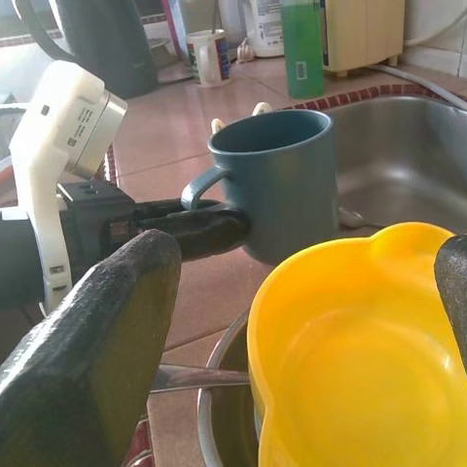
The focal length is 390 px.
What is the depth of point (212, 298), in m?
0.279
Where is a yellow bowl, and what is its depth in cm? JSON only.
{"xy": [360, 384], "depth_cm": 16.7}
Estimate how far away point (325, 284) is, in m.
0.181
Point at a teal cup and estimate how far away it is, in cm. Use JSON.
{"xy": [274, 158], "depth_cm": 22.6}
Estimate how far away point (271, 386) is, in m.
0.133
